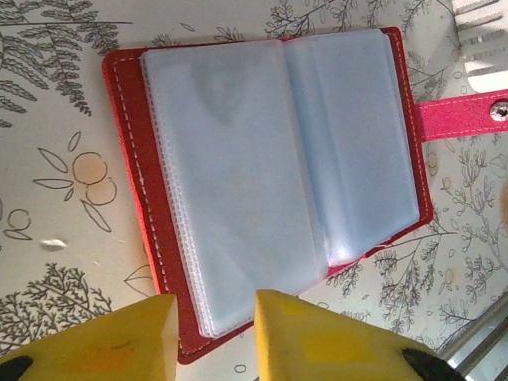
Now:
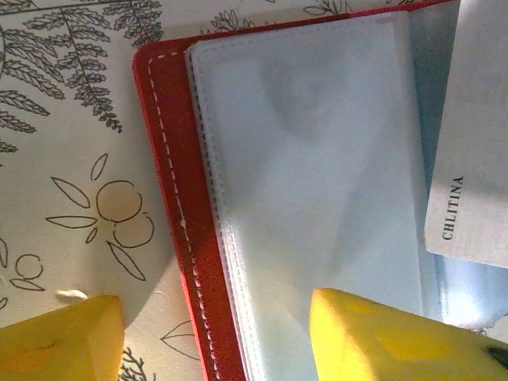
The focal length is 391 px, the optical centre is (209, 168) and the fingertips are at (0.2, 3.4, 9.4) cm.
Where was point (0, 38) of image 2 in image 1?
[0, 42]
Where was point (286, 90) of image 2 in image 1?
[208, 87]
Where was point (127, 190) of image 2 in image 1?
[96, 160]
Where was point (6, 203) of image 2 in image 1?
[2, 167]
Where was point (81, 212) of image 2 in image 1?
[61, 176]
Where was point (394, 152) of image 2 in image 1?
[283, 132]
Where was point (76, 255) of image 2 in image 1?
[57, 210]
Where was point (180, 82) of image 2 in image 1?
[137, 78]
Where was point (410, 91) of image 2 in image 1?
[288, 93]
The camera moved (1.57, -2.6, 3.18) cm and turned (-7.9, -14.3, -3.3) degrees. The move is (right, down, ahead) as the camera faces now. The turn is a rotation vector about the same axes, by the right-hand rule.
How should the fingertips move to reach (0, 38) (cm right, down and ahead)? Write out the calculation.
In image 1: (0, 42)
Lens distortion: small
Corrected for the turn = (0, 42) rotated by (7.9, 14.3, 3.3) degrees = (114, -15)
Shift in x = 114 - 0 = 114 px
Pixels from centre = 114 - 209 = -95 px
Depth = (focal length * move right - pixels from centre * move ahead) / shift = (391 * 1.57 - (-95) * 3.18) / 114 = (613.87 - (-302.1)) / 114 = 915.97 / 114 = 8.0 cm
Right of the camera = (x - centre x) * depth / focal length = (0 - 209) * 8.0 / 391 = -4.3 cm
Down from the camera = (y - centre y) * depth / focal length = (38 - 168) * 8.0 / 391 = -2.7 cm
Offset = (right, down, depth) - fingertips = (-4.3, -2.7, 8.0) - (0.2, 3.4, 9.4) = (-4.5, -6.1, -1.4) cm
Would closing now pinch that exact spot? no
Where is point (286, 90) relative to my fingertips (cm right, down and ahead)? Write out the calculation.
In image 1: (208, 87)
Lens distortion: small
Corrected for the turn = (208, 87) rotated by (7.9, 14.3, 3.3) degrees = (316, 28)
Shift in y = 28 - 90 = -62 px
Pixels from centre = 28 - 168 = -140 px
Depth = (focal length * move down - pixels from centre * move ahead) / shift = (391 * (-2.6) - (-140) * 3.18) / (-62) = (-1016.6 - (-445.2)) / (-62) = -571.4 / (-62) = 9.2 cm
Right of the camera = (x - centre x) * depth / focal length = (286 - 209) * 9.2 / 391 = 1.8 cm
Down from the camera = (y - centre y) * depth / focal length = (90 - 168) * 9.2 / 391 = -1.8 cm
Offset = (right, down, depth) - fingertips = (1.8, -1.8, 9.2) - (0.2, 3.4, 9.4) = (1.6, -5.2, -0.2) cm
Would closing now pinch that exact spot? no
